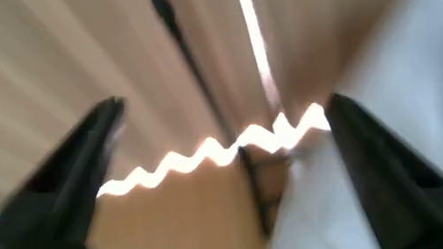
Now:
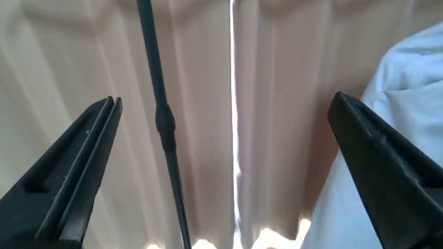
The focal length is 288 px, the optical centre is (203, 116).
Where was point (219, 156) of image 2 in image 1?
[238, 40]
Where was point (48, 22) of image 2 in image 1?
out of view
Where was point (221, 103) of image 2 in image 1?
out of view
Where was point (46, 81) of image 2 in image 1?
[51, 2]
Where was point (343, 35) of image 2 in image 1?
out of view
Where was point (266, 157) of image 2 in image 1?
[287, 29]
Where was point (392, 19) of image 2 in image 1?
out of view
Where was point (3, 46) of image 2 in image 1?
out of view
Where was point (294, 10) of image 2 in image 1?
out of view
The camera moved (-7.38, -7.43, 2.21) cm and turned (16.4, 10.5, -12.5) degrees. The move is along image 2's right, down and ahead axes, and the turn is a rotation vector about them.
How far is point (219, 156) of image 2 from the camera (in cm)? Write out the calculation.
Same point in image 1: (238, 40)
Lens distortion: small
Without the rotation = (238, 40) rotated by (-16.4, -10.5, 12.5) degrees = (191, 127)
Disparity in y = 127 - 156 = -29 px
Pixels from centre = 127 - 116 = 11 px
Depth = (focal length * move down - pixels from centre * move ahead) / disparity = (288 * (-7.43) - 11 * 2.21) / (-29) = (-2139.84 - 24.31) / (-29) = -2164.15 / (-29) = 74.6 cm
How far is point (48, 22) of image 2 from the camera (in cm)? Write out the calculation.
Same point in image 1: out of view, so can't triangulate
Depth by eye ~ 50.5 cm
